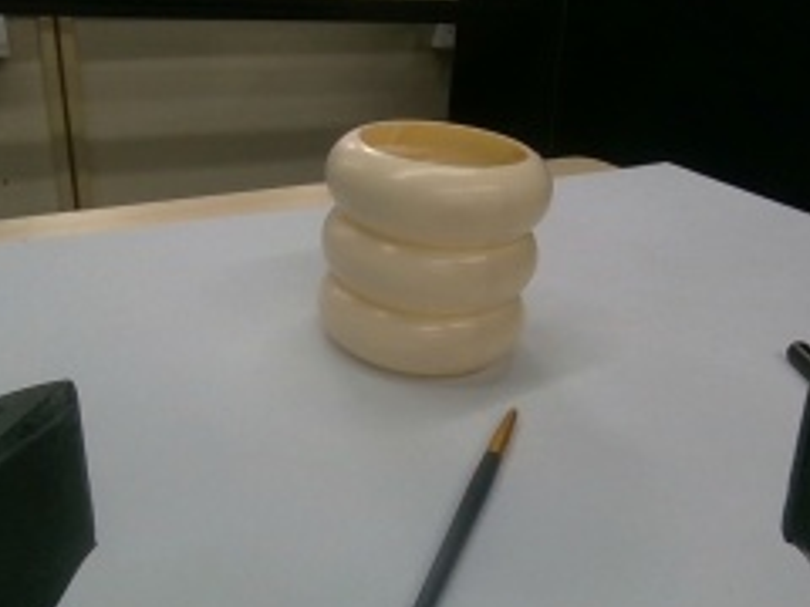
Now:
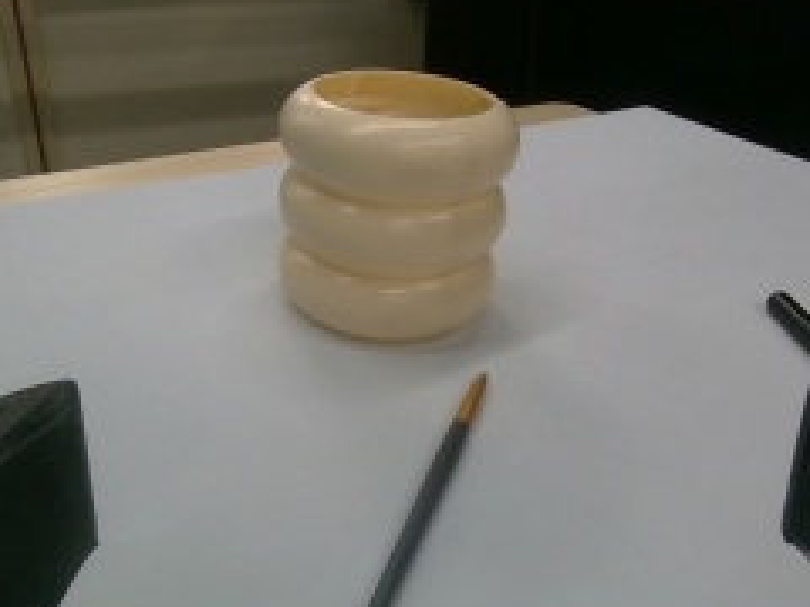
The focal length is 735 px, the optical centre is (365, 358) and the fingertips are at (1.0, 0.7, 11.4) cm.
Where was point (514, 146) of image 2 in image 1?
[547, 195]
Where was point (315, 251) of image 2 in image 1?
[354, 287]
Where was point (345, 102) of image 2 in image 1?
[389, 150]
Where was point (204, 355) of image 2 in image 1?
[242, 383]
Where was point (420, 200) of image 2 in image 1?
[457, 242]
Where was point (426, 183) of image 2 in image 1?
[464, 226]
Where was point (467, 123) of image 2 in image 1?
[503, 171]
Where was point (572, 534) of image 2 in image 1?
[600, 560]
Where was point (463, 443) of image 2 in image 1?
[495, 472]
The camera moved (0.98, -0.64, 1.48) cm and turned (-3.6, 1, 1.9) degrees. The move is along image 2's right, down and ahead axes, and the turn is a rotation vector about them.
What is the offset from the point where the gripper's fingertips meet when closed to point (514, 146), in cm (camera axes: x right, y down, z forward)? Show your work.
Match in image 1: (547, 195)
Lens distortion: small
With the camera's turn undone = (547, 195) rotated by (3.6, -1, -1.9) degrees = (530, 141)
Parallax in x = 530 - 514 = 16 px
Pixels from centre = 530 - 365 = 165 px
Depth = (focal length * move right - pixels from centre * move ahead) / parallax = (735 * 0.98 - 165 * 1.48) / 16 = (720.3 - 244.2) / 16 = 476.1 / 16 = 29.8 cm
Right of the camera = (x - centre x) * depth / focal length = (514 - 365) * 29.8 / 735 = 6.0 cm
Down from the camera = (y - centre y) * depth / focal length = (146 - 358) * 29.8 / 735 = -8.6 cm
From the fingertips = (right, down, depth) - fingertips = (6.0, -8.6, 29.8) - (1.0, 0.7, 11.4) = (5.0, -9.3, 18.4) cm
Between the fingers? no
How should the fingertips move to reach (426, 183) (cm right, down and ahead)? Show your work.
Match in image 1: (464, 226)
Lens distortion: small
With the camera's turn undone = (464, 226) rotated by (3.6, -1, -1.9) degrees = (447, 175)
Parallax in x = 447 - 426 = 21 px
Pixels from centre = 447 - 365 = 82 px
Depth = (focal length * move right - pixels from centre * move ahead) / parallax = (735 * 0.98 - 82 * 1.48) / 21 = (720.3 - 121.36) / 21 = 598.94 / 21 = 28.5 cm
Right of the camera = (x - centre x) * depth / focal length = (426 - 365) * 28.5 / 735 = 2.4 cm
Down from the camera = (y - centre y) * depth / focal length = (183 - 358) * 28.5 / 735 = -6.8 cm
From the fingertips = (right, down, depth) - fingertips = (2.4, -6.8, 28.5) - (1.0, 0.7, 11.4) = (1.4, -7.5, 17.1) cm
Between the fingers? no
